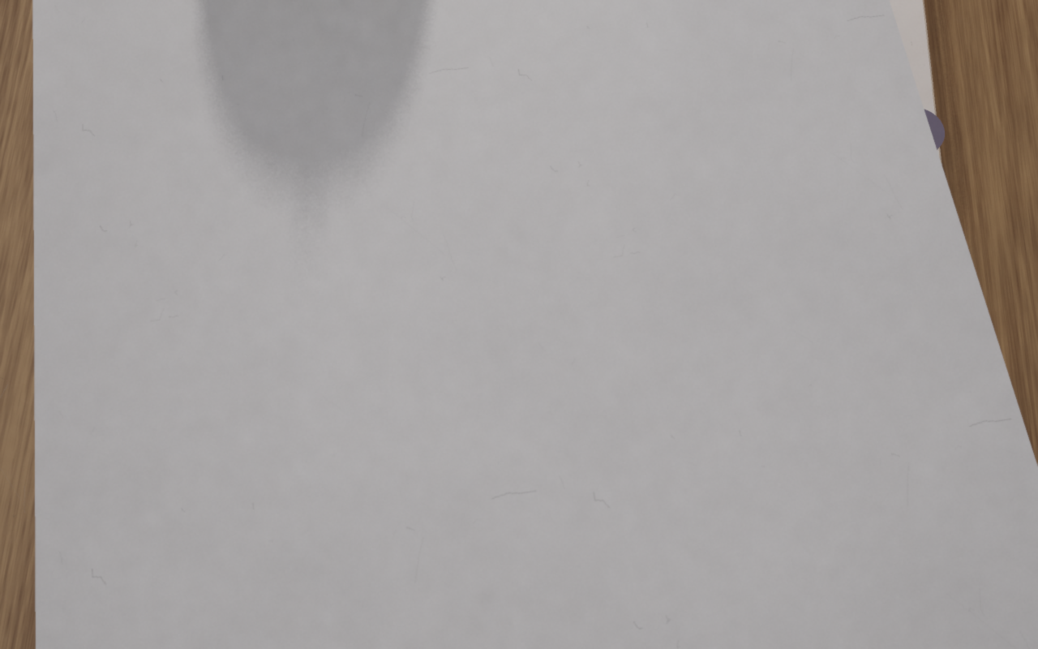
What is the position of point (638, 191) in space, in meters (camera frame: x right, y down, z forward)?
(0.035, -0.039, 0.312)

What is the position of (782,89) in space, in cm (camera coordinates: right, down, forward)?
(8.0, -7.1, 32.4)

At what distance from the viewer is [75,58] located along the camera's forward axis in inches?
12.77

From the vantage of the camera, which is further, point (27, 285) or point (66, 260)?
point (27, 285)

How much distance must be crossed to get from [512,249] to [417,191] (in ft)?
0.11

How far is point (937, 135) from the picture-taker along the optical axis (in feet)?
1.99

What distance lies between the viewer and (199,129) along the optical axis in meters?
0.32

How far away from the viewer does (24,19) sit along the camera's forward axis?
1.56 meters

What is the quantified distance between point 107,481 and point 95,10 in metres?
0.15

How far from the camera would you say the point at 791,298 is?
0.30m

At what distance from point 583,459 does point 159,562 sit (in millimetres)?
113

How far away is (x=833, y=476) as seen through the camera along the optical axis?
284mm

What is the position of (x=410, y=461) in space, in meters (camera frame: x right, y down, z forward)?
(-0.029, 0.036, 0.284)

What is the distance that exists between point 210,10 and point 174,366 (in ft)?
0.38

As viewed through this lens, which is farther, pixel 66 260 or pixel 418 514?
pixel 66 260

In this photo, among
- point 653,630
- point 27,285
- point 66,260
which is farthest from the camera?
point 27,285

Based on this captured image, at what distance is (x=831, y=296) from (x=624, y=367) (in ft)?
0.21

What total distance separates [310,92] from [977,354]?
20.7 cm

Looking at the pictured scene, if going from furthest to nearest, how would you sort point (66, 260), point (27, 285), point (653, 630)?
point (27, 285) > point (66, 260) > point (653, 630)

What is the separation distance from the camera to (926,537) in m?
0.28

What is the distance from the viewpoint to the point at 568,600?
0.895ft

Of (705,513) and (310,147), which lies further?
(310,147)

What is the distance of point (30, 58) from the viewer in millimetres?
1534
